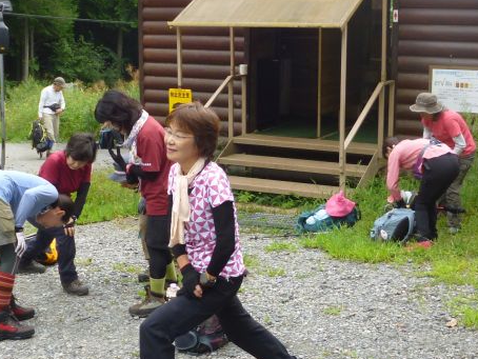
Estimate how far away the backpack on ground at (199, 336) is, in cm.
521.9
